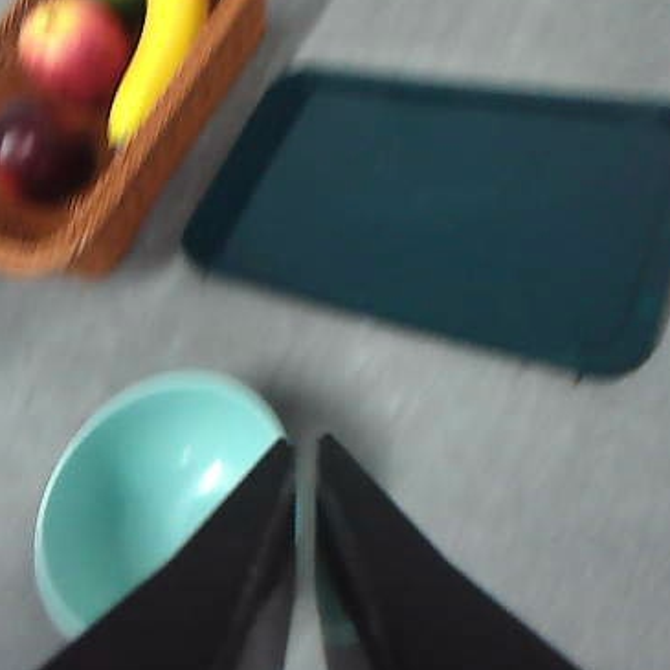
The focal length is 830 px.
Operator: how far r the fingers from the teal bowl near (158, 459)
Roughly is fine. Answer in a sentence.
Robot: Measured at the fingertips, my distance to the teal bowl is 12 in.
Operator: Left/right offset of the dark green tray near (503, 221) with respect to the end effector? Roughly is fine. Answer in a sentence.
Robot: Compared with the fingertips, the dark green tray sits off to the side by 4 in right.
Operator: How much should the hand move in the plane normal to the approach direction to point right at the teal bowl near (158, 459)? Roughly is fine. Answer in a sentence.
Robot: The sideways and vertical offset from the gripper's axis to the teal bowl near (158, 459) is 3 in left and 6 in down.
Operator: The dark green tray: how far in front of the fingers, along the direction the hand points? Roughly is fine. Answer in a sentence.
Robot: The forward distance from the fingertips along the gripper's axis to the dark green tray is 12 in.
